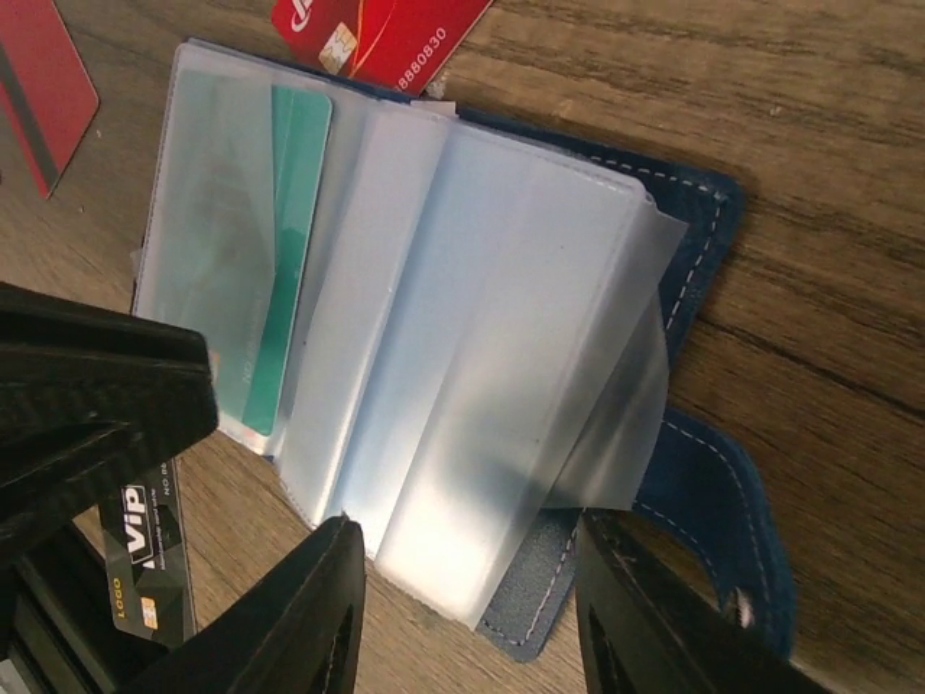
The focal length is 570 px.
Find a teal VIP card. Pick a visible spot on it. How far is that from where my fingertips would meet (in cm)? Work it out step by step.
Where the fingertips would meet: pixel (468, 550), depth ≈ 9.5 cm
Teal VIP card: pixel (299, 112), depth ≈ 12.9 cm
Forward = object depth - fingertip depth = 12.9 - 9.5 = 3.4 cm
Right of the fingertips ≈ -3.8 cm
Down from the fingertips ≈ -8.8 cm
Straight-line distance = √(forward² + right² + down²) = √(3.4² + (-3.8)² + (-8.8)²) = 10.2 cm
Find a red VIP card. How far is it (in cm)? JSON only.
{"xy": [393, 44], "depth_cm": 12.9}
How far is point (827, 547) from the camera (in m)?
0.094
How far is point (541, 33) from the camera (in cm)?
11.2
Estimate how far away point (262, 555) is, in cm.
17.0
